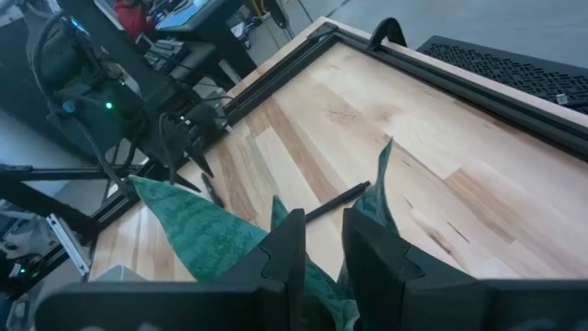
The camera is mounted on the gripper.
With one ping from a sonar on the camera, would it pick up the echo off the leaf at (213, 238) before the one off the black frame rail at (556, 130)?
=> Yes
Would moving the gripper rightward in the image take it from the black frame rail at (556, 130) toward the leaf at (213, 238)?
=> No
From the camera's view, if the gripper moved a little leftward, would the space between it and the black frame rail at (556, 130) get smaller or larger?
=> Larger
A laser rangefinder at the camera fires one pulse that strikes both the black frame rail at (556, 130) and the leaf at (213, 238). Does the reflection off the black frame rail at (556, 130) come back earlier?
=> No
